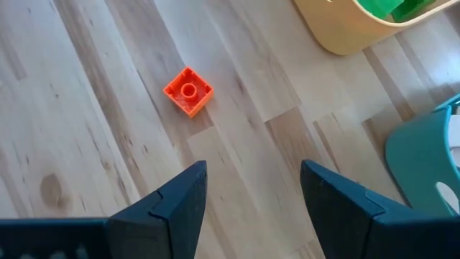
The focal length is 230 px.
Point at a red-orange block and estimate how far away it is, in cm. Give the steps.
Pixel: (189, 91)
Edges: (175, 78), (203, 105)
Size in pixels = √((203 − 175)² + (105 − 78)²) = 39 px
Physical size ≈ 3.5 cm
Distance from the camera = focal length × physical size / size in pixels = 230 × 3.5 / 39 = 20.6 cm
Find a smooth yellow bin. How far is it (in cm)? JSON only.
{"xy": [347, 29], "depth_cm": 19.2}
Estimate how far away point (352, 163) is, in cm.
23.1
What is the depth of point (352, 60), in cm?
24.8
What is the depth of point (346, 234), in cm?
6.9
